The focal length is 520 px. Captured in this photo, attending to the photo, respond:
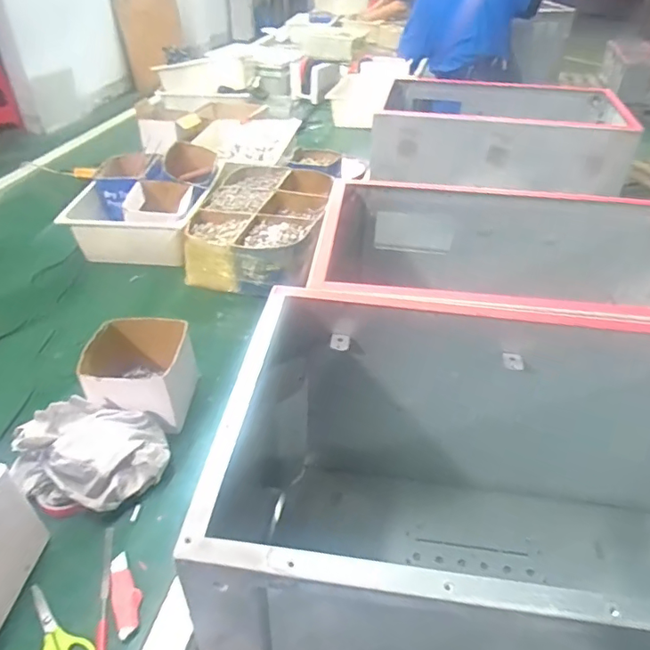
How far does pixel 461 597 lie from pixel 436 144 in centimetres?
98.2

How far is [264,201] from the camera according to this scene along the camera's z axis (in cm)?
117.6

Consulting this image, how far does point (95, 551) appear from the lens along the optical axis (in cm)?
63.8

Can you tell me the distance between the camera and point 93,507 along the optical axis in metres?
0.67

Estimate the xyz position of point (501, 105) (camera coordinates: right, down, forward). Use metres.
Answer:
(0.452, -0.561, 1.319)

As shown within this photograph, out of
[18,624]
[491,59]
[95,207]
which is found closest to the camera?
[18,624]

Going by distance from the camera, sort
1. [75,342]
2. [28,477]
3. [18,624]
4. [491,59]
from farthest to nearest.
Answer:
[491,59] > [75,342] > [28,477] > [18,624]

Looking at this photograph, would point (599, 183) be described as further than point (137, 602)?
Yes

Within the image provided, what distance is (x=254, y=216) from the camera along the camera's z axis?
1.10m

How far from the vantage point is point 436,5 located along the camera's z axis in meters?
2.14

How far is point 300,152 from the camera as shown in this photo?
1462 millimetres

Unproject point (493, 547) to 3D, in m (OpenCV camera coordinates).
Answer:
(0.215, 0.283, 0.657)

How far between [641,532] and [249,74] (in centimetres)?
197.2

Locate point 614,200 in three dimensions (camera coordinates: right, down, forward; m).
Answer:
(0.440, -0.189, 0.783)

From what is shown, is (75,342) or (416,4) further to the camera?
(416,4)

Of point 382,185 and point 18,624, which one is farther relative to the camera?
point 382,185

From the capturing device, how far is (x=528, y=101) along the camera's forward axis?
129.2cm

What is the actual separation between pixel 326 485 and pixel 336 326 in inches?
9.90

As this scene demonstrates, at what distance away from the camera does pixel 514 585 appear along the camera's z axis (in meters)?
0.31

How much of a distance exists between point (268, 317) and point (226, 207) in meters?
0.71

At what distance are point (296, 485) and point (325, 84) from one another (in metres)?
1.95

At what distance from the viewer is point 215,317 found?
106.6cm

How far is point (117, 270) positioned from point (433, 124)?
29.84 inches
